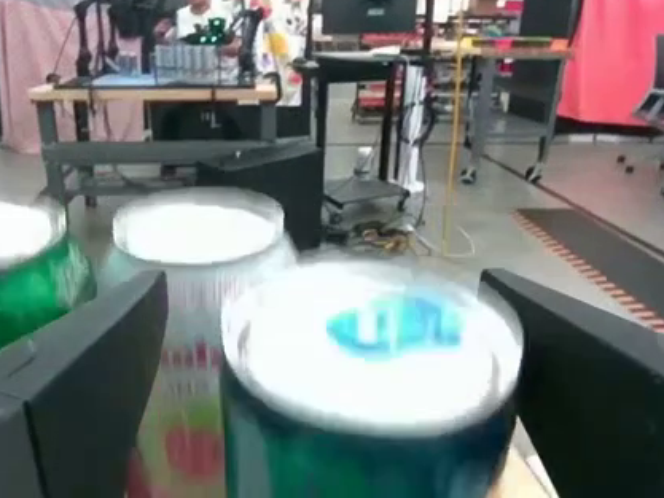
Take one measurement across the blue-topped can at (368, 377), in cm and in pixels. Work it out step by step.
Real size ≈ 4.5 cm
Edge pixels: (223, 377), (519, 377)
Size in pixels = 519 - 223 = 296 px
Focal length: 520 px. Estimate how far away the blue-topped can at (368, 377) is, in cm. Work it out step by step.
Distance = focal length × real size / size in pixels = 520 × 4.5 / 296 = 7.9 cm
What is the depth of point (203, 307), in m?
0.14
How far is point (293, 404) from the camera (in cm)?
7.3
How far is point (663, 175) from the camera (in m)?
3.90
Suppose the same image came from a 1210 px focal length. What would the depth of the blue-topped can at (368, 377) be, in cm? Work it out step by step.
Distance = focal length × real size / size in pixels = 1210 × 4.5 / 296 = 18.4 cm
